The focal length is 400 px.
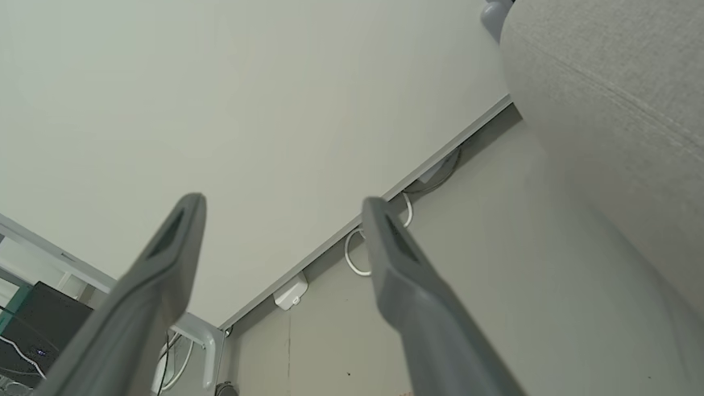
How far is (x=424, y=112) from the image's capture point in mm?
785

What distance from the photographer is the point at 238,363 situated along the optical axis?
102.1cm

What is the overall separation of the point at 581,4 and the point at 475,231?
0.48 meters

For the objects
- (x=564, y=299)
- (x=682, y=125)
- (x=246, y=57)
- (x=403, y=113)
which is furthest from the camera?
(x=403, y=113)

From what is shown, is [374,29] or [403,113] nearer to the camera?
[374,29]

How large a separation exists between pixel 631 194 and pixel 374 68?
0.50 m

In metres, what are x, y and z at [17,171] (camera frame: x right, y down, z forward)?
(-0.686, -0.053, 0.705)

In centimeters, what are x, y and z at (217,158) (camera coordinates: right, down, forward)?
(-27.2, -8.0, 76.4)

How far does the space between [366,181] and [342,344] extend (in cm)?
33.7

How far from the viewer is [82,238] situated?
2.683 ft

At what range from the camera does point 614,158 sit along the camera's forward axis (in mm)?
304

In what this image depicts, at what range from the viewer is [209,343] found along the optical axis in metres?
1.01

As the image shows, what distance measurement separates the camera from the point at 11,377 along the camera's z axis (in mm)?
1451

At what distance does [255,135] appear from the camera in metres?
0.75

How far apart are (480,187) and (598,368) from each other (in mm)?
384

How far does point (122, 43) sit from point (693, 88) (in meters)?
0.72

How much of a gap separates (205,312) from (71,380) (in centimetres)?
104.5

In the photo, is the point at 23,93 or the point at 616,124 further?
the point at 23,93

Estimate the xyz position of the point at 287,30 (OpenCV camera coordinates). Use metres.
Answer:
(-0.111, -0.285, 0.657)

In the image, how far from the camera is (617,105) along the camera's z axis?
28.9cm

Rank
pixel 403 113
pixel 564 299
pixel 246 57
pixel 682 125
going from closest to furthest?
pixel 682 125 < pixel 564 299 < pixel 246 57 < pixel 403 113

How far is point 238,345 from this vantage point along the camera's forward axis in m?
1.07

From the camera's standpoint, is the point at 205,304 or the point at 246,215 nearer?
the point at 246,215
